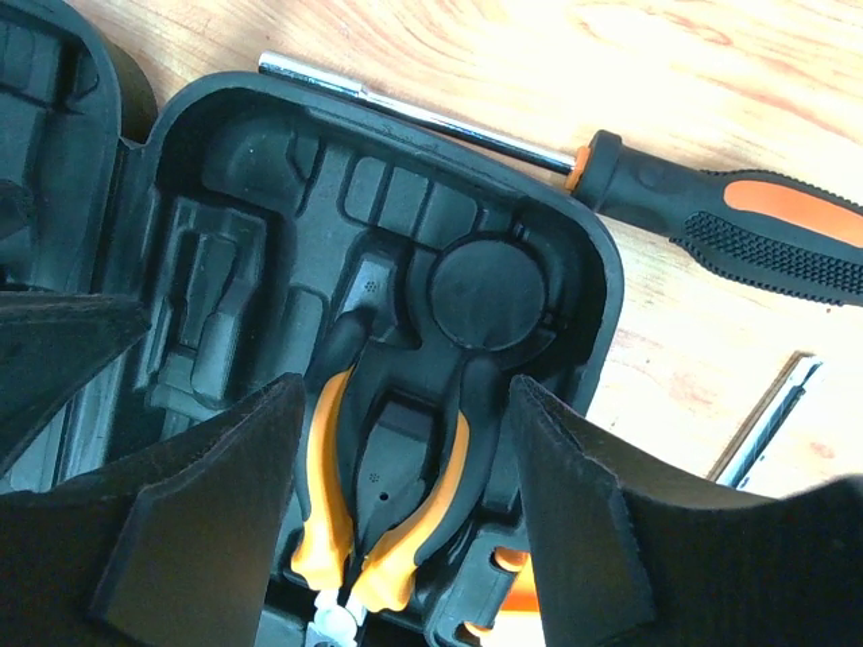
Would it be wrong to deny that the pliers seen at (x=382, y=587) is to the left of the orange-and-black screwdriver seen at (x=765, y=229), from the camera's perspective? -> yes
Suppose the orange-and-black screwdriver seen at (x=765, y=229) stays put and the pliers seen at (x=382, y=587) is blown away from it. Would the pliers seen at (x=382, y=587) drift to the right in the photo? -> no
